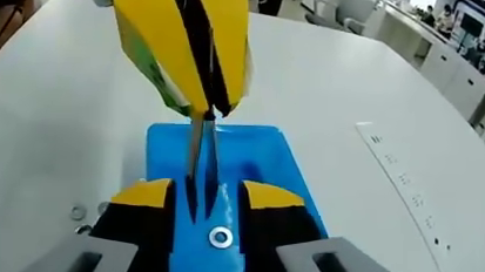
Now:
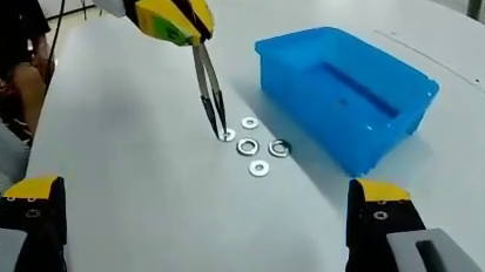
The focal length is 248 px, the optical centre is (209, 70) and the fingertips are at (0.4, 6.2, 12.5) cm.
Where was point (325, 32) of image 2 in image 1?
[269, 133]
